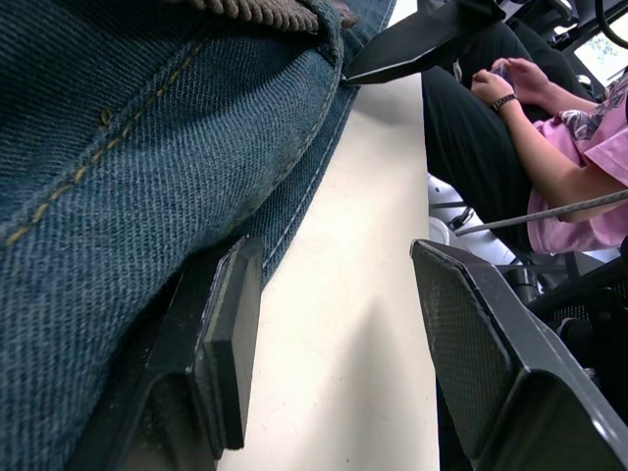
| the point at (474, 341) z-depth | 6.6 centimetres |
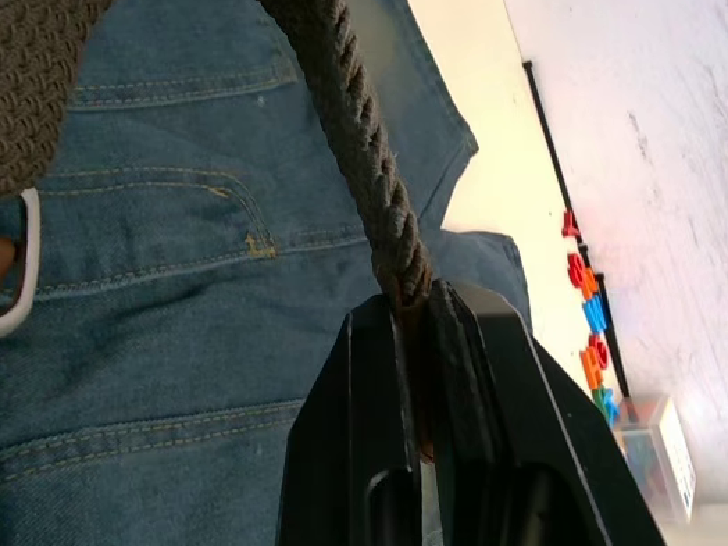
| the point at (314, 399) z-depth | 6.9 centimetres |
